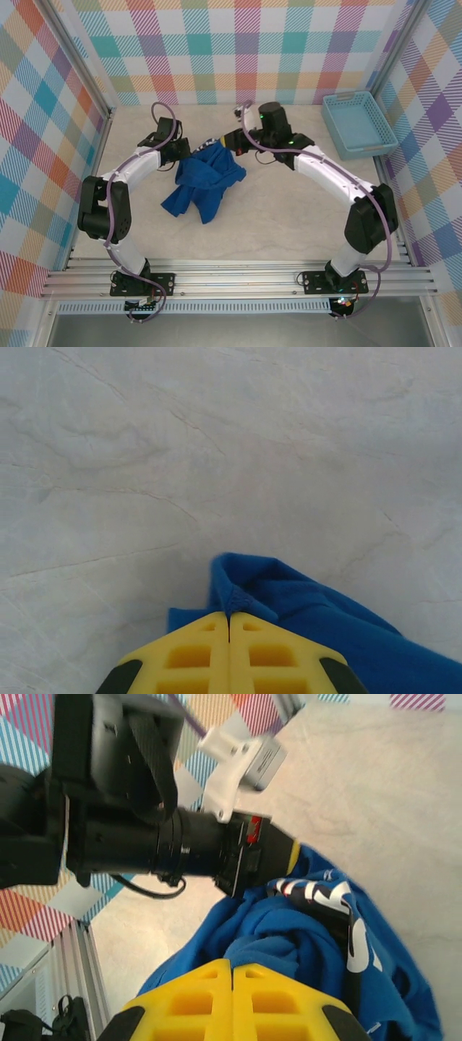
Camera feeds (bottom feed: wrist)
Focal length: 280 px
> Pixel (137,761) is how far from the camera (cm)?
Roughly 15.6cm from the viewpoint.
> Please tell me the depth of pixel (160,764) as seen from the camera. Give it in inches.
Its depth is about 6.3in.
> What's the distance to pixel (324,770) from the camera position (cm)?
It's 49.1cm away.
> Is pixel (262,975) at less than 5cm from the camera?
no
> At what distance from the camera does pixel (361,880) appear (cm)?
Pixel (361,880) sits about 35.7cm away.
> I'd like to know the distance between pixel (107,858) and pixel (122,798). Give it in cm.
Around 4.4cm, point to point.
